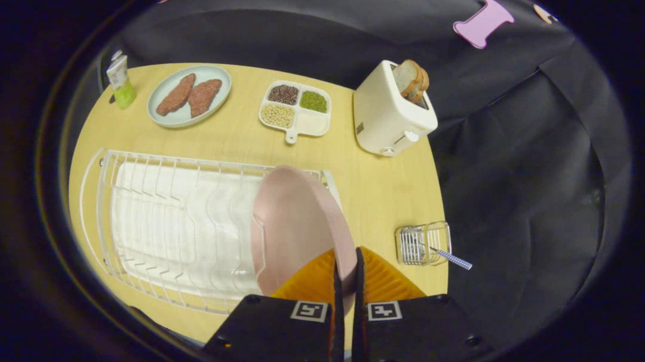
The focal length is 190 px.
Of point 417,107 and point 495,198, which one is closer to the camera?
point 417,107

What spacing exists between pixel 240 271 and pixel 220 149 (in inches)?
10.29

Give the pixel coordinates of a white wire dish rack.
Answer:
(165, 224)

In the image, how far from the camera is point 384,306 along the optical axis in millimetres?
64

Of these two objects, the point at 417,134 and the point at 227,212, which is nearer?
the point at 227,212

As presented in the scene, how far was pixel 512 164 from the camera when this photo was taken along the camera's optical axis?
0.499 m

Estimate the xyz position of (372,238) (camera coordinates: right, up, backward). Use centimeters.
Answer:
(10.6, -14.8, -39.7)

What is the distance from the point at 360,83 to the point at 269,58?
0.334 m

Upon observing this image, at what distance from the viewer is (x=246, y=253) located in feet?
0.958

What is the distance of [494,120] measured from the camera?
1.835ft

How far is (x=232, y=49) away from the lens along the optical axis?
1.292 ft

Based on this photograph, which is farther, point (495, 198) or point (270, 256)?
point (495, 198)

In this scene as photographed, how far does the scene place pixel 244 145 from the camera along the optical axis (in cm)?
36.7

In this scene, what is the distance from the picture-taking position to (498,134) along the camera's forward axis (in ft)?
1.804

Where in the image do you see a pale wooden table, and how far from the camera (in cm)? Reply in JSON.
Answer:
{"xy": [380, 188], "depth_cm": 45.8}

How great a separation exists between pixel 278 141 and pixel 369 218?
0.914ft

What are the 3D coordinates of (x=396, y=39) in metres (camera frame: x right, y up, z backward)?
(0.199, 0.484, -0.383)

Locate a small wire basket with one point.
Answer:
(423, 244)

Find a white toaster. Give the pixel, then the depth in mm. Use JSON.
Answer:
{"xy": [389, 113], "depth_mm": 342}

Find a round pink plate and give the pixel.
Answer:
[296,224]

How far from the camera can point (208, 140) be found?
0.337 meters

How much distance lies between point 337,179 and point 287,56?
18.00 inches

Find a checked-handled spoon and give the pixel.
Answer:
[452,258]
